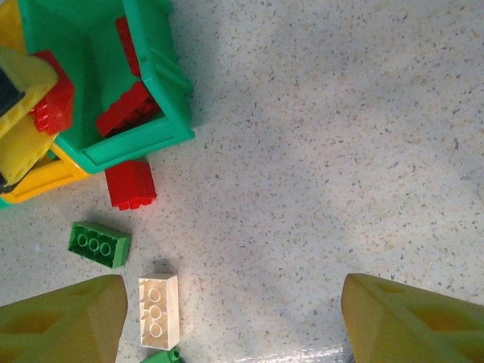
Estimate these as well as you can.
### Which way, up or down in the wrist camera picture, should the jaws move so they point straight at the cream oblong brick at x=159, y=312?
Down.

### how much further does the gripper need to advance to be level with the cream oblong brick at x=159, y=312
Roughly 13.5 centimetres.

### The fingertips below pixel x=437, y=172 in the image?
Yes.

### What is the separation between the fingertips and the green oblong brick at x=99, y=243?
Roughly 26.5 centimetres.

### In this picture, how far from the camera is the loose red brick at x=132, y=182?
Roughly 29.5 centimetres.

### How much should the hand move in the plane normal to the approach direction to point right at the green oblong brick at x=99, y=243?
Left 13.4 centimetres; down 13.3 centimetres.

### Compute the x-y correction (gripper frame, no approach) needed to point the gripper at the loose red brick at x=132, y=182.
Left 9.3 centimetres; down 6.5 centimetres.

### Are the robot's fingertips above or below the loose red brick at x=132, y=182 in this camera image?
Below.

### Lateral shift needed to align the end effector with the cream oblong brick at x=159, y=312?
Left 6.7 centimetres.

